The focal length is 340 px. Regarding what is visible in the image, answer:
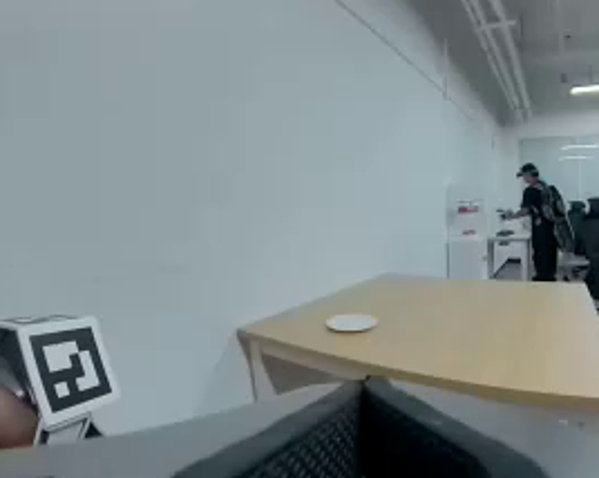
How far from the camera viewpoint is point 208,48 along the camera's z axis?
88.7 centimetres

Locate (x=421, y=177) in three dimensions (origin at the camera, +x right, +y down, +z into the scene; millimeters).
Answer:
(787, -399, 2068)

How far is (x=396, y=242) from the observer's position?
1821mm

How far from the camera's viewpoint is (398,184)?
1.816 m

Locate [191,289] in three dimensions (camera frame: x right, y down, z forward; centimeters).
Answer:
(-28.8, 13.4, 90.2)

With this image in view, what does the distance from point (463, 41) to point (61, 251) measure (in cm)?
373.7

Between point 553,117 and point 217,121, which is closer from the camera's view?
point 217,121

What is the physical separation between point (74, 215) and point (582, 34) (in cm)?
551.9

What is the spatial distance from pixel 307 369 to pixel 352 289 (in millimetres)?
410

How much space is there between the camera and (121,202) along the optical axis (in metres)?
0.755

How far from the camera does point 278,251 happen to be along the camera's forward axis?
1.151m

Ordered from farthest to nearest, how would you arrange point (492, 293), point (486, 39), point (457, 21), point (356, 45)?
point (457, 21) → point (486, 39) → point (356, 45) → point (492, 293)

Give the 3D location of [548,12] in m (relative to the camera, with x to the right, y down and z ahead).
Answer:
(2.869, -2.723, 2.785)

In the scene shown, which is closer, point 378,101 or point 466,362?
point 466,362

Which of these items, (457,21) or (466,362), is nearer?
(466,362)

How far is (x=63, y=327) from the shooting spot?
22.6 cm

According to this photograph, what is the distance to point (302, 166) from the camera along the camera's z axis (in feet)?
4.026

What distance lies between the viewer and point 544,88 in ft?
13.053

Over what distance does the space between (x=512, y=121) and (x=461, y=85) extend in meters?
2.373

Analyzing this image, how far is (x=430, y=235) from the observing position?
2.222 m

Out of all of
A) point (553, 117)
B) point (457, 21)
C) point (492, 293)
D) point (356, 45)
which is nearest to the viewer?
point (492, 293)

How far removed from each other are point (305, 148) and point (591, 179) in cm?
503.6

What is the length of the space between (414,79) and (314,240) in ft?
4.744
